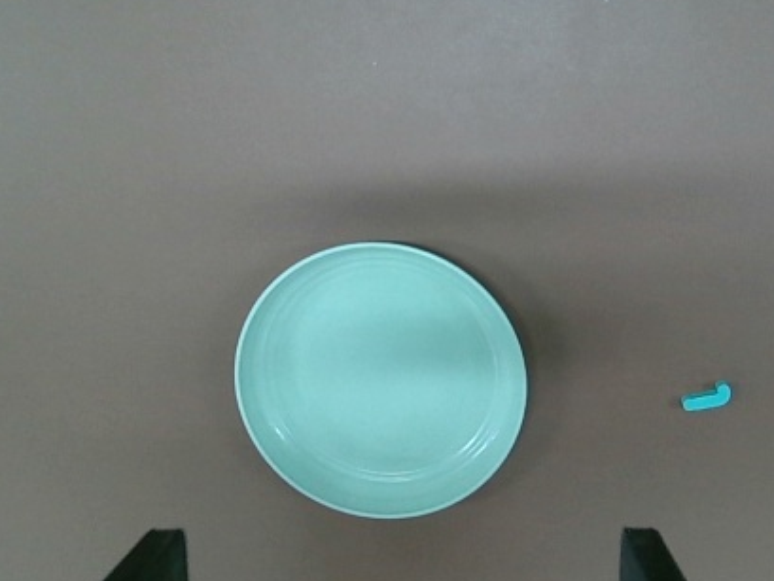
How far is the green plate at (381, 379) from me, looking through this camera?
=> 0.516 m
To get my fingers lined up with the green plate at (381, 379), which way and how far do I move sideways?
=> left 0.040 m
